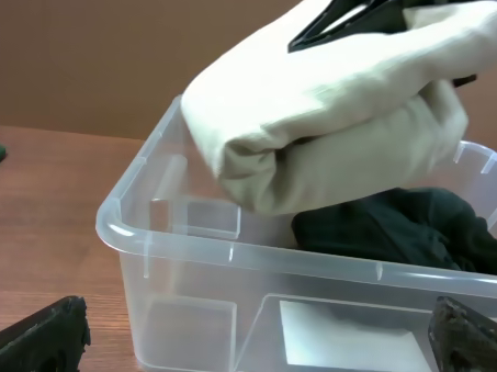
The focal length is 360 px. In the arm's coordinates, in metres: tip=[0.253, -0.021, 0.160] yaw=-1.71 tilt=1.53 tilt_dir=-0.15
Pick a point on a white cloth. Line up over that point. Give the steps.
White cloth: at (373, 67)
Spot straight below the gripper: below the picture
Gap right in the picture ≈ 0.039 m
Gap up in the picture ≈ 0.092 m
Picture right, in the arm's axes = (cos(yaw), sin(yaw)) = (cos(-1.71), sin(-1.71)) = (-0.139, -0.990)
Picture up, in the arm's axes = (-sin(yaw), cos(yaw)) = (0.990, -0.139)
Move = gap right × picture right + gap up × picture up = 0.039 × (-0.139, -0.990) + 0.092 × (0.990, -0.139) = (0.086, -0.051) m
Target = tip + move = (0.253, -0.021) + (0.086, -0.051) = (0.339, -0.072) m
Distance to move = √(0.086² + (-0.051)²) = 0.100 m
Lined up already (within 0.02 m)? 0.100 ≥ 0.02, so no
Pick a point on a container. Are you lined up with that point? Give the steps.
Container: at (249, 306)
Spot straight below the gripper: below the picture
Gap right in the picture ≈ 0.010 m
Gap up in the picture ≈ 0.088 m
Picture right, in the arm's axes = (cos(yaw), sin(yaw)) = (cos(-1.71), sin(-1.71)) = (-0.139, -0.990)
Picture up, in the arm's axes = (-sin(yaw), cos(yaw)) = (0.990, -0.139)
Move = gap right × picture right + gap up × picture up = 0.010 × (-0.139, -0.990) + 0.088 × (0.990, -0.139) = (0.086, -0.022) m
Target = tip + move = (0.253, -0.021) + (0.086, -0.022) = (0.339, -0.043) m
Distance to move = √(0.086² + (-0.022)²) = 0.089 m
Lined up (within 0.02 m)? 0.089 ≥ 0.02, so no
